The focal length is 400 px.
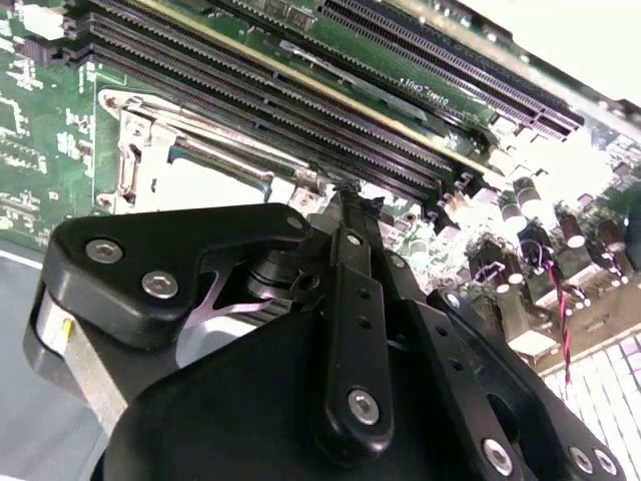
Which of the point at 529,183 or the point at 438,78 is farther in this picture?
the point at 529,183

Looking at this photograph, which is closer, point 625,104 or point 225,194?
point 625,104

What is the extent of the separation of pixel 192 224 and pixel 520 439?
0.288 feet

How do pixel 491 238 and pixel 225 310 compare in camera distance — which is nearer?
pixel 225 310

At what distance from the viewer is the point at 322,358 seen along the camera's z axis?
72 mm

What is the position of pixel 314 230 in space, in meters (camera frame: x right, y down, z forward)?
(-0.001, -0.002, 0.124)

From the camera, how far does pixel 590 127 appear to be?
132 millimetres

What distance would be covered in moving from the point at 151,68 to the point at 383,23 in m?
0.079

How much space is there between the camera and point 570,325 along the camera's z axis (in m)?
0.173

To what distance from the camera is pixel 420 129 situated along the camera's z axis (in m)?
0.129

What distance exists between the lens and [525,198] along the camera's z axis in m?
0.149

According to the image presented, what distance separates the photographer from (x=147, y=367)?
0.226 ft

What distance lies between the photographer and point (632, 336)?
148mm

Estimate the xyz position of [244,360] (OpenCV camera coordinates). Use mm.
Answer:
(-13, 21, 70)

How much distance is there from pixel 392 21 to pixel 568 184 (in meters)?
0.094

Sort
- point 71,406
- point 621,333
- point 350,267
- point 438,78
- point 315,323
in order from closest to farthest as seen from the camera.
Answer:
point 315,323, point 350,267, point 438,78, point 621,333, point 71,406

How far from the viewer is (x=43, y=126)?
0.161m

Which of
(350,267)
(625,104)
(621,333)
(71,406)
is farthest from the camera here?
(71,406)

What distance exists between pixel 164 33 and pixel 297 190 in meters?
0.071

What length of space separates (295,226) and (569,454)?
3.15 inches

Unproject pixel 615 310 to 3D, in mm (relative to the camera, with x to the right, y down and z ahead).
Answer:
(118, 29, 156)

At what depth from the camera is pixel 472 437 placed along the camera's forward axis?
0.064 meters

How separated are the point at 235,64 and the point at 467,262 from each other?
0.130 m
